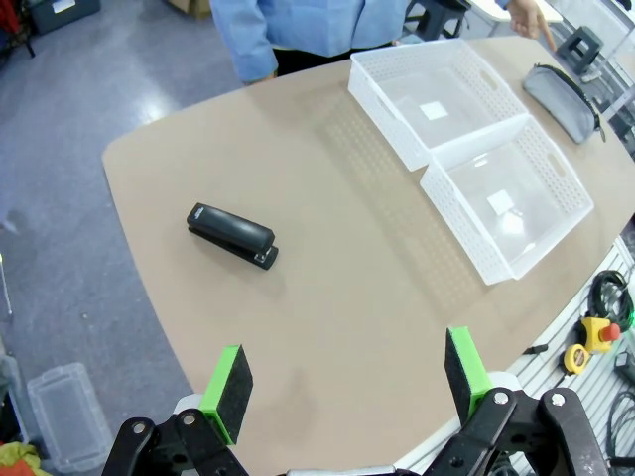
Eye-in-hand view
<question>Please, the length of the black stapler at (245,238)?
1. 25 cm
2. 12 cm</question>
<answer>2</answer>
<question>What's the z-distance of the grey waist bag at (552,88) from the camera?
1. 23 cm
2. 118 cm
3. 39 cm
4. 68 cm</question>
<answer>4</answer>
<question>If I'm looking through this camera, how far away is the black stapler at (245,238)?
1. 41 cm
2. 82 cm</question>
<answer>1</answer>
